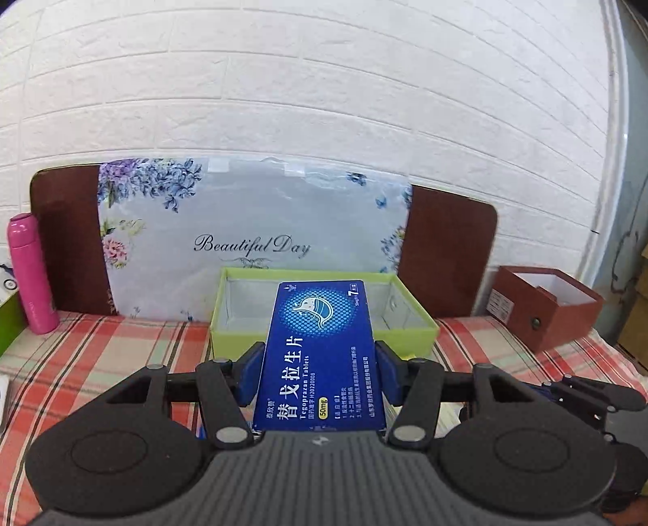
Of pixel (487,393) and pixel (218,113), the camera is closer to pixel (487,393).
By my estimate, pixel (115,143) is 34.3 cm from the camera.
From the viewpoint of this photo, pixel (188,423) is 28.0 cm away.
